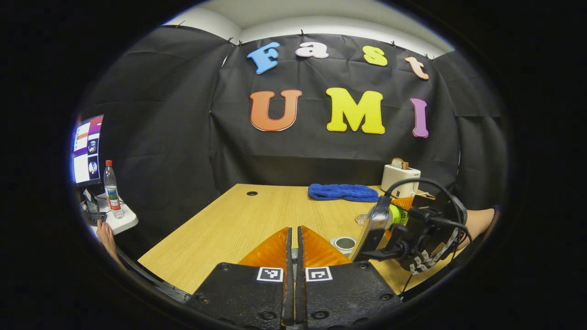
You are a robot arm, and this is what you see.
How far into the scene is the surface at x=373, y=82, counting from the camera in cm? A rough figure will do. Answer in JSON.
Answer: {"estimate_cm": 64}
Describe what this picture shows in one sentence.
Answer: A fisheye view over a gripper shows a wooden table with a blue cloth and some items on its right side, in front of a black backdrop with colourful letters.
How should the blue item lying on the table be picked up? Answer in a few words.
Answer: Pinch a fold and lift.
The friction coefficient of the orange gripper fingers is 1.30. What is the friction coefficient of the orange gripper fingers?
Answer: The friction coefficient of the orange gripper fingers is 1.30.
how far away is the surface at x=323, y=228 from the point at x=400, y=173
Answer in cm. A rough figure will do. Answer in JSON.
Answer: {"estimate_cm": 46}
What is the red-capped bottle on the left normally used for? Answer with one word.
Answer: Drinking
